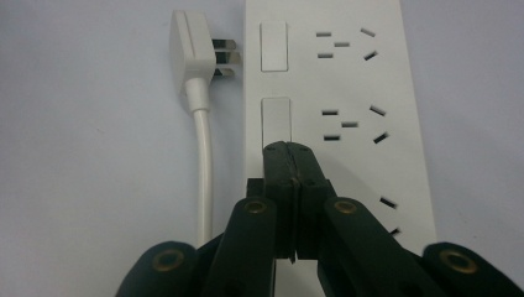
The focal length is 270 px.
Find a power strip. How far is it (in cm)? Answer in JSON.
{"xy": [330, 95], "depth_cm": 13.4}
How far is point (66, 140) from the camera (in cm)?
16.2
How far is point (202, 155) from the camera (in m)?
0.134
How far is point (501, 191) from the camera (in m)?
0.145
